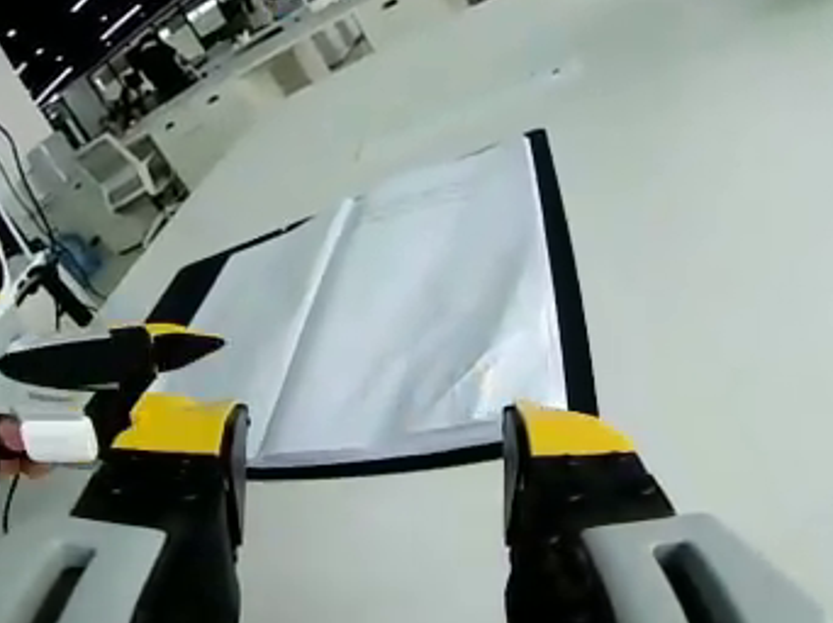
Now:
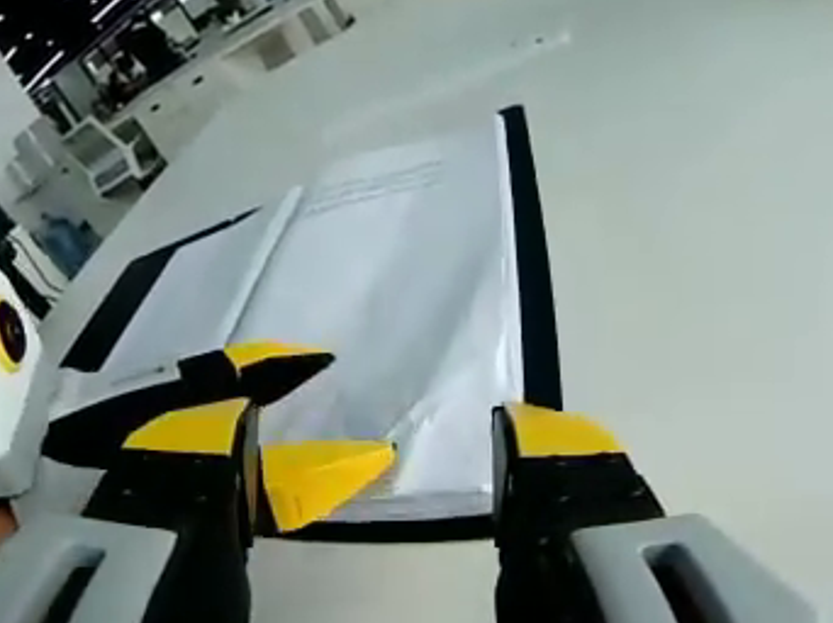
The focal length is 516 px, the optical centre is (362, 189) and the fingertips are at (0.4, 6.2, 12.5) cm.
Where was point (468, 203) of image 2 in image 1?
[503, 215]
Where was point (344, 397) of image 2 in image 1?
[402, 390]
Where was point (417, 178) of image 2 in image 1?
[457, 194]
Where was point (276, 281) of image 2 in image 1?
[340, 281]
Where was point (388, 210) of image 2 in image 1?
[434, 221]
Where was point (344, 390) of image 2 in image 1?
[402, 384]
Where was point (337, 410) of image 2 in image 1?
[395, 400]
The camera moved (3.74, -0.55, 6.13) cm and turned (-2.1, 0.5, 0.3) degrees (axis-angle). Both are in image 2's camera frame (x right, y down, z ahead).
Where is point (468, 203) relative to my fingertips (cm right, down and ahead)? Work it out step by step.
Match in image 1: (503, 215)
Lens distortion: too large to triangulate
Depth by eye ~ 30.9 cm
Right of the camera ~ 6.5 cm
Down from the camera ~ 0.9 cm
From the fingertips = (right, down, depth) - fingertips = (6.5, 0.9, 30.9) - (0.4, 6.2, 12.5) = (6.1, -5.3, 18.4) cm
Between the fingers? no
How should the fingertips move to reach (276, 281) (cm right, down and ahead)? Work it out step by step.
Match in image 1: (340, 281)
Lens distortion: small
With the camera's turn undone = (340, 281) rotated by (2.1, -0.5, -0.3) degrees = (336, 262)
Shift in x = 336 - 276 = 60 px
Pixels from centre = 336 - 362 = -26 px
Depth = (focal length * move right - pixels from centre * move ahead) / shift = (516 * 3.74 - (-26) * 6.13) / 60 = (1929.84 - (-159.38)) / 60 = 2089.22 / 60 = 34.8 cm
Right of the camera = (x - centre x) * depth / focal length = (276 - 362) * 34.8 / 516 = -5.8 cm
Down from the camera = (y - centre y) * depth / focal length = (281 - 189) * 34.8 / 516 = 6.2 cm
From the fingertips = (right, down, depth) - fingertips = (-5.8, 6.2, 34.8) - (0.4, 6.2, 12.5) = (-6.2, 0.0, 22.3) cm
Between the fingers? no
